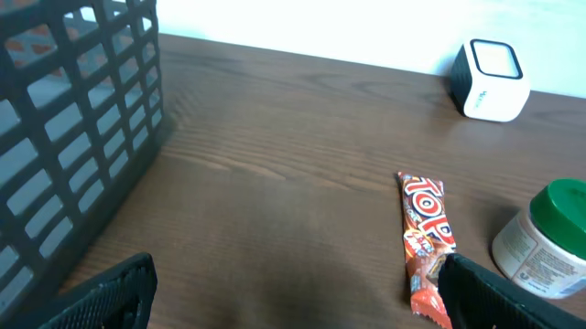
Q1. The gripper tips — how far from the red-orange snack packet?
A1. ~0.215 m.

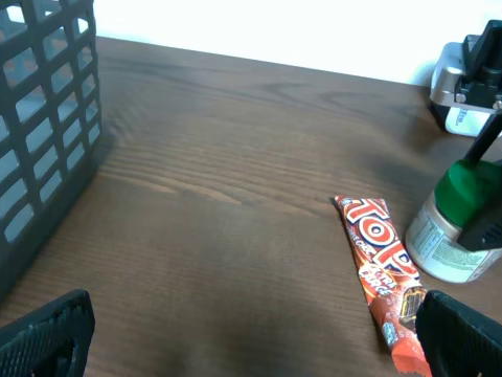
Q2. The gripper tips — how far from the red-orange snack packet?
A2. ~0.188 m.

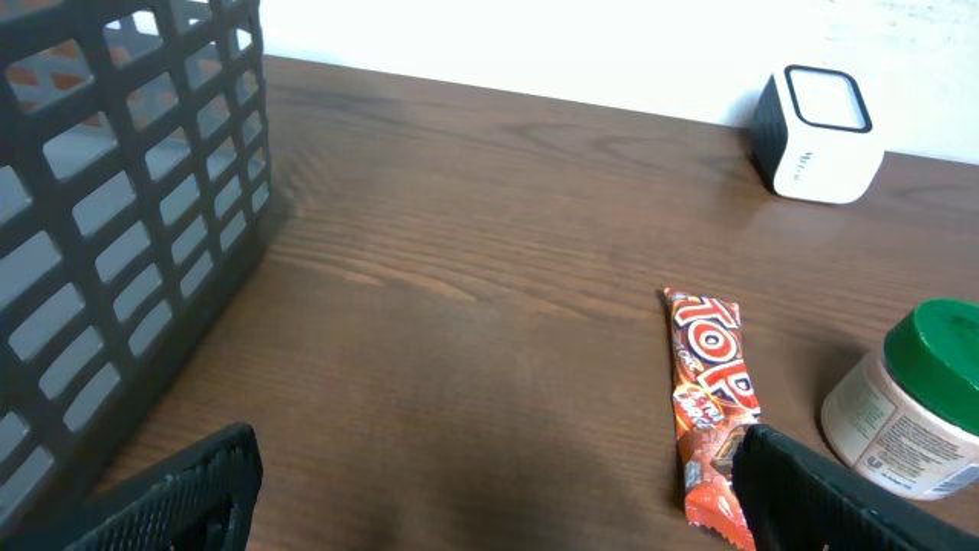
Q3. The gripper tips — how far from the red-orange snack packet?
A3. ~0.215 m.

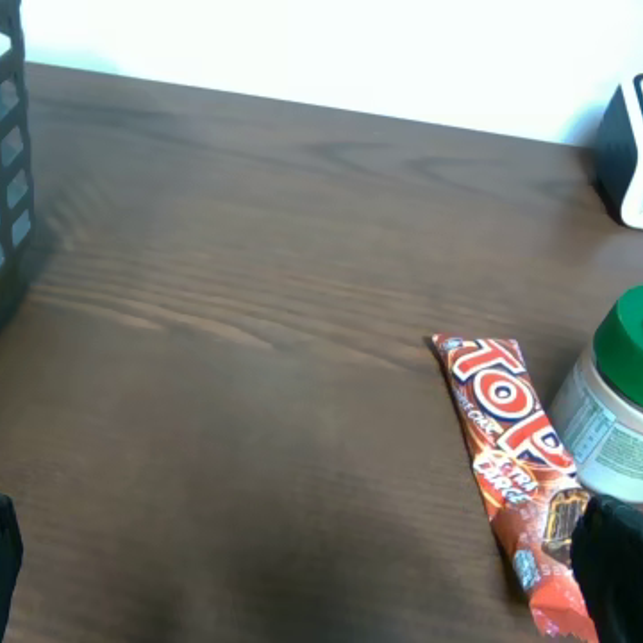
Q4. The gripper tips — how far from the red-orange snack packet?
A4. ~0.187 m.

